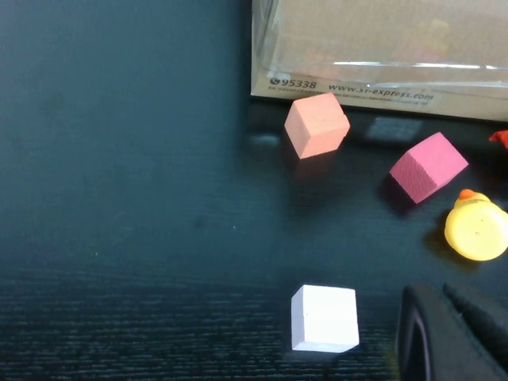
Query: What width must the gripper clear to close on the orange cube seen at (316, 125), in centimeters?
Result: 5.2 centimeters
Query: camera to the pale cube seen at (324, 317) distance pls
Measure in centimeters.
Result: 30.5 centimeters
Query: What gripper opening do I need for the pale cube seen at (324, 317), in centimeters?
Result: 4.5 centimeters
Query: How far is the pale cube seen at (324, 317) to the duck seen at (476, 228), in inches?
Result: 5.6 inches
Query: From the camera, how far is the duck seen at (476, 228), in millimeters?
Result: 359 millimeters
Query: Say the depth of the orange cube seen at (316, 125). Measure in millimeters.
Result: 375 millimeters
